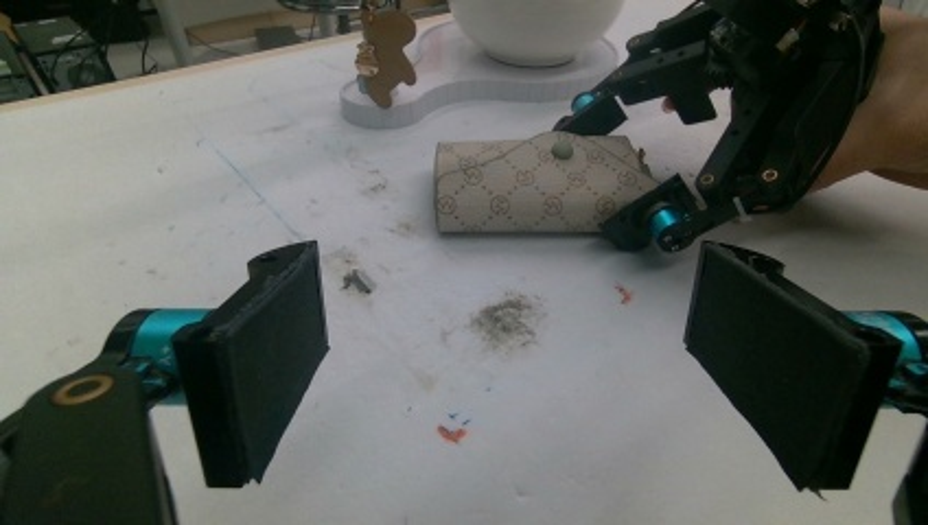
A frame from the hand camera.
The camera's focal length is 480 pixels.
Q1. How long do you think the beige patterned key case is? Give it in millimetres. Answer in JSON.
A1. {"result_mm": 101}

Q2. Farther one, the beige patterned key case or the white ceramic bowl? Answer in JSON.
A2. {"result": "white ceramic bowl"}

